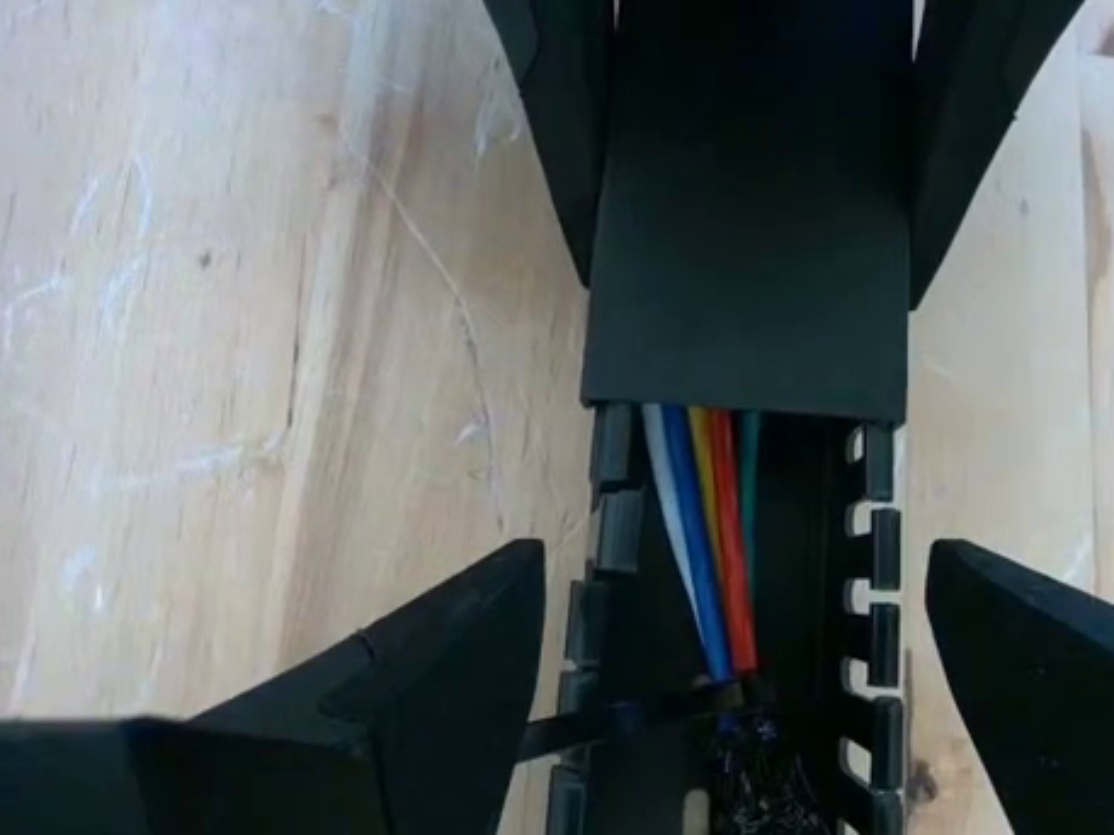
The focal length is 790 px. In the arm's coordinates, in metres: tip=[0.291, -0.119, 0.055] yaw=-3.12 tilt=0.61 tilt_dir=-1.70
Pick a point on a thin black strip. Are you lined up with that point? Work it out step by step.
Thin black strip: at (595, 719)
Where the gripper would land, going straight down: (691, 595)
Error right in the image ≈ -0.016 m
Error up in the image ≈ -0.019 m
Image right, in the arm's axes = (cos(yaw), sin(yaw)) = (cos(-3.12), sin(-3.12)) = (-1.000, -0.022)
Image up, in the arm's axes = (-sin(yaw), cos(yaw)) = (0.022, -1.000)
Move = error right × image right + error up × image up = -0.016 × (-1.000, -0.022) + (-0.019) × (0.022, -1.000) = (0.016, 0.019) m
Goal = tip + move = (0.291, -0.119) + (0.016, 0.019) = (0.307, -0.100) m
Length of the move = √(0.016² + 0.019²) = 0.025 m
Lined up (within 0.02 m)? 0.025 ≥ 0.02, so no
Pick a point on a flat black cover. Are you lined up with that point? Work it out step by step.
Flat black cover: at (751, 222)
Where the gripper would land, going straight down: (691, 595)
Error right in the image ≈ 0.007 m
Error up in the image ≈ 0.058 m
Image right, in the arm's axes = (cos(yaw), sin(yaw)) = (cos(-3.12), sin(-3.12)) = (-1.000, -0.022)
Image up, in the arm's axes = (-sin(yaw), cos(yaw)) = (0.022, -1.000)
Move = error right × image right + error up × image up = 0.007 × (-1.000, -0.022) + 0.058 × (0.022, -1.000) = (-0.006, -0.058) m
Goal = tip + move = (0.291, -0.119) + (-0.006, -0.058) = (0.285, -0.177) m
Length of the move = √((-0.006)² + (-0.058)²) = 0.058 m
Lined up (within 0.02 m)? 0.058 ≥ 0.02, so no
